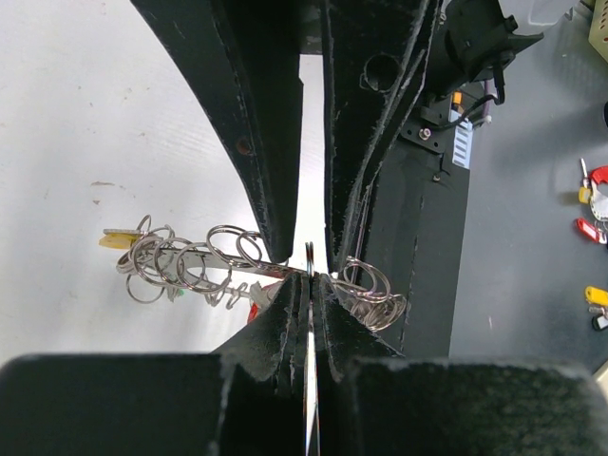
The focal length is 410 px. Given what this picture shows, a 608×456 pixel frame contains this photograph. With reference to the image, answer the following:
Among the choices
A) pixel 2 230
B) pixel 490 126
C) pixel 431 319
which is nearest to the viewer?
pixel 2 230

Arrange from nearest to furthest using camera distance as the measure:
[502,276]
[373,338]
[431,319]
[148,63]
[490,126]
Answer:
[373,338] < [148,63] < [431,319] < [502,276] < [490,126]

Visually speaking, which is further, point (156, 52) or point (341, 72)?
point (156, 52)

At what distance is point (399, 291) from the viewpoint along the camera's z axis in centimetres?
45.0

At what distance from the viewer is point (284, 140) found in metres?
0.14

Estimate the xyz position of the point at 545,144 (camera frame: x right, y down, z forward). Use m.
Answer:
(0.353, -0.121, 0.589)

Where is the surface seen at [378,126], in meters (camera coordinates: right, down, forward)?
(0.019, -0.026, 0.105)

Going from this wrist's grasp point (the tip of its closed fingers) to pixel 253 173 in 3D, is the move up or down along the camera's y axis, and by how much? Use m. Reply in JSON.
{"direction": "up", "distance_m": 0.036}

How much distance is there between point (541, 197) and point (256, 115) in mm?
573

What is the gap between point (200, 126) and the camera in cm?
39.4

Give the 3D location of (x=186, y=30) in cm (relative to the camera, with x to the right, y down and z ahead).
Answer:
(-2.7, -4.6, 9.7)

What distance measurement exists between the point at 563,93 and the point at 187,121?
1.885 feet

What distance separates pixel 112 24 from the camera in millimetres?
378

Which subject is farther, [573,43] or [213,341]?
[573,43]

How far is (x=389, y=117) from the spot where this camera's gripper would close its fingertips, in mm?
65

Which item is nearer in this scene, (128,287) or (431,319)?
(128,287)

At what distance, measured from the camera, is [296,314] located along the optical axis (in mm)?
101

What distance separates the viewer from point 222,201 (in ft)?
1.28

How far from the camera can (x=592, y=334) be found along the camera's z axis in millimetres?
567

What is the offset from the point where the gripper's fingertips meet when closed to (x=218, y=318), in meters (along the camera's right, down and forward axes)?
(-0.080, 0.062, 0.224)

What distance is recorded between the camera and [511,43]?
15.10 inches

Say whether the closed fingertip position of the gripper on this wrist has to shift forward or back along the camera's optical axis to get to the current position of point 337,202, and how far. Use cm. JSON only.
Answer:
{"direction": "back", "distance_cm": 2.2}

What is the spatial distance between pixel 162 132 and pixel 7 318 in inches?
7.64

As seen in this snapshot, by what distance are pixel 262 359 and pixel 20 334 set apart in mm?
324

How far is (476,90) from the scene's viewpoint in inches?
21.78

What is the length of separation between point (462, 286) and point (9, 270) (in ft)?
1.48

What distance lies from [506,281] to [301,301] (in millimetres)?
484
